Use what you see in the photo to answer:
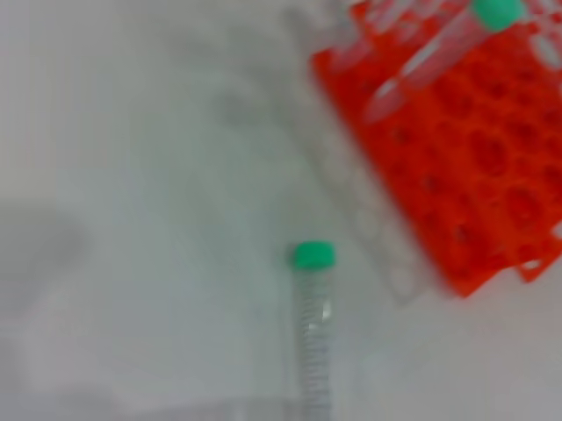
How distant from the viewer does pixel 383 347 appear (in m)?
0.29

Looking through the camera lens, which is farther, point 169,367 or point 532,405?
point 532,405

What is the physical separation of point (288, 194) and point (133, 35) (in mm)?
116

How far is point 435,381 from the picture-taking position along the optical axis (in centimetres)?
29.7

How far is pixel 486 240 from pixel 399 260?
48 millimetres

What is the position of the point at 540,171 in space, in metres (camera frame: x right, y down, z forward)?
(0.148, -0.023, 0.302)

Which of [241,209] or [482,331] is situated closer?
[241,209]

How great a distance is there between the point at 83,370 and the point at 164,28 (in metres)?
0.18

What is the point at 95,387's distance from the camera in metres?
0.22

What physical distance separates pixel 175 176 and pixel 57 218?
5.8cm

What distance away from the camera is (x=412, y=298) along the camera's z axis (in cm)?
30.7

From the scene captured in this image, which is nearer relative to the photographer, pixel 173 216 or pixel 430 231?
pixel 173 216

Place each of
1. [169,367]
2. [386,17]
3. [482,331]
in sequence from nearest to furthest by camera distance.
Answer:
1. [169,367]
2. [386,17]
3. [482,331]

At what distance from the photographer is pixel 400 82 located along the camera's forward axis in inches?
10.96

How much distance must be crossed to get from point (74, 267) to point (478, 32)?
20.5 cm

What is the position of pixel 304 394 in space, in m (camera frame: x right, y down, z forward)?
(0.014, 0.089, 0.262)

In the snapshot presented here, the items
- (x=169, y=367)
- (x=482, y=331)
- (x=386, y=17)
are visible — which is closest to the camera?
(x=169, y=367)

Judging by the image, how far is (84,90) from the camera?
0.26 metres

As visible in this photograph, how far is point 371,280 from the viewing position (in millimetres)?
298

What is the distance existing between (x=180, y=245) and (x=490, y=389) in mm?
199

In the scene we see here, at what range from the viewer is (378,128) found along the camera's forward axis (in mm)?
315

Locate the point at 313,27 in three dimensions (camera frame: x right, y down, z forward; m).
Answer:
(0.024, -0.116, 0.337)

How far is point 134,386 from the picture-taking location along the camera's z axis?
230 millimetres
